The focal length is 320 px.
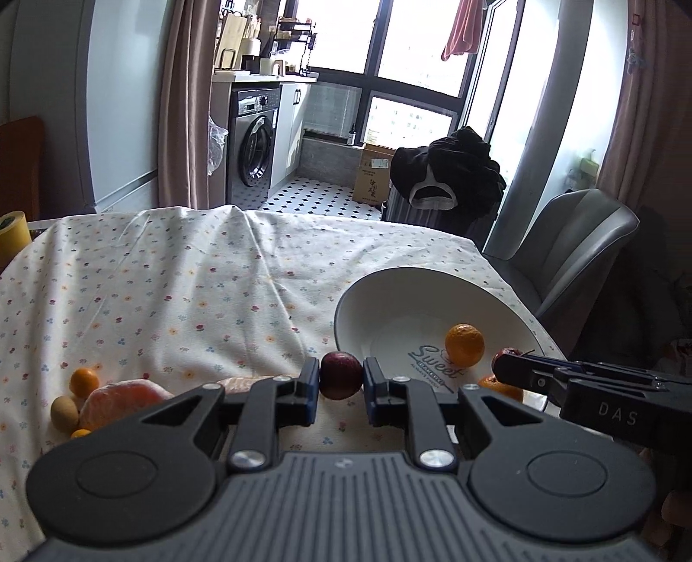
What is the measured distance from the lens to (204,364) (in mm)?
239

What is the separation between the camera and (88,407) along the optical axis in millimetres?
165

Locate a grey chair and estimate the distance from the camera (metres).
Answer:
(571,247), 0.888 metres

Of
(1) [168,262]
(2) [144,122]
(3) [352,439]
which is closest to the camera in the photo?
(3) [352,439]

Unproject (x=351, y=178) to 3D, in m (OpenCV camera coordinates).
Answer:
(0.073, -0.937, 2.632)

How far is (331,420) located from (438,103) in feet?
8.92

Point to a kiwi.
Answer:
(64, 414)

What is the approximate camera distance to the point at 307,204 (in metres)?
2.27

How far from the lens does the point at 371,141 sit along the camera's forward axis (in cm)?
256.7

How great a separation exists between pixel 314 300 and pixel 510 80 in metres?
1.86

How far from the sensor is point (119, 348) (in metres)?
0.23

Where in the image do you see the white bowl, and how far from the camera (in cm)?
[368,303], 30.4 cm

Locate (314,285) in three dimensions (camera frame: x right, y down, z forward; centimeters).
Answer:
(-3.1, -0.4, 35.2)

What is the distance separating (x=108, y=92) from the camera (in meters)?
0.59

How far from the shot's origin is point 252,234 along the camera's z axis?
0.41 m

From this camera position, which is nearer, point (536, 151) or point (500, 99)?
point (536, 151)

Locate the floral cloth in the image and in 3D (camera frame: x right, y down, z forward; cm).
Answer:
(173, 281), at (-17.3, -0.7, 29.8)

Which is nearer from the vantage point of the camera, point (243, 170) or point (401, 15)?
point (243, 170)

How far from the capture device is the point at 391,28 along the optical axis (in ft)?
6.39

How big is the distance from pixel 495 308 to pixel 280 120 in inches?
81.65

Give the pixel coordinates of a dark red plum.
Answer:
(341,375)

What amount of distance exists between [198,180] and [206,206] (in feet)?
0.43
